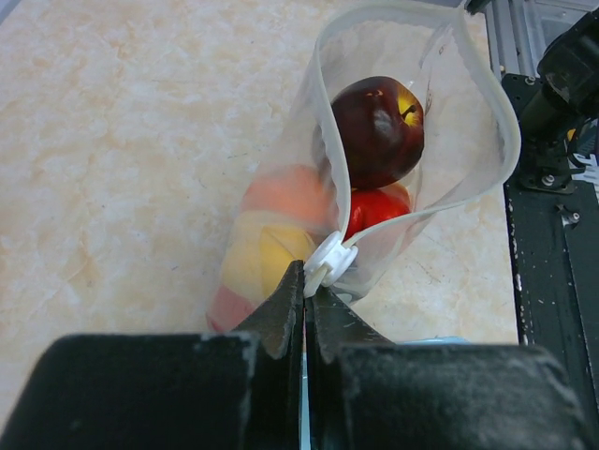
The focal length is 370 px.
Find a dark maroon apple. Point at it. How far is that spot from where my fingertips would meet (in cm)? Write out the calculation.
Where the fingertips would meet: pixel (306, 272), depth ~ 14.9 cm
Dark maroon apple: pixel (379, 116), depth ~ 23.5 cm
Ahead = object depth - fingertip depth = 23.5 - 14.9 = 8.6 cm
Right of the fingertips ~ 4.8 cm
Down from the fingertips ~ -8.9 cm
Distance = sqrt(ahead**2 + right**2 + down**2) = sqrt(8.6**2 + 4.8**2 + (-8.9)**2) = 13.3 cm
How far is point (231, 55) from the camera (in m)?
0.514
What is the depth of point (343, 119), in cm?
24.4
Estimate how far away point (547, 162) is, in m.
0.457
